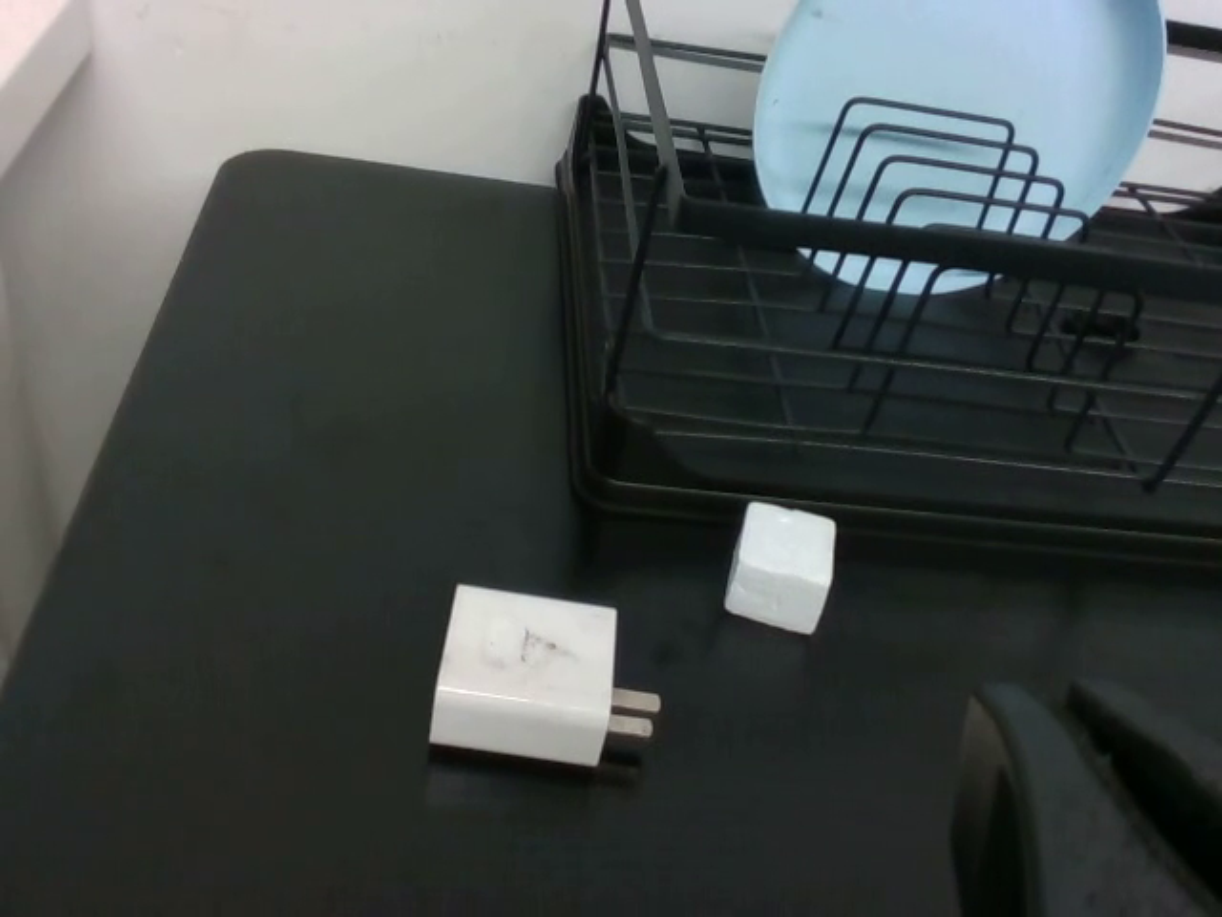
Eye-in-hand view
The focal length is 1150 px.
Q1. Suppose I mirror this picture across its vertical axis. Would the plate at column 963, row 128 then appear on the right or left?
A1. left

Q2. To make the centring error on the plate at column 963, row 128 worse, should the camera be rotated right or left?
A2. left

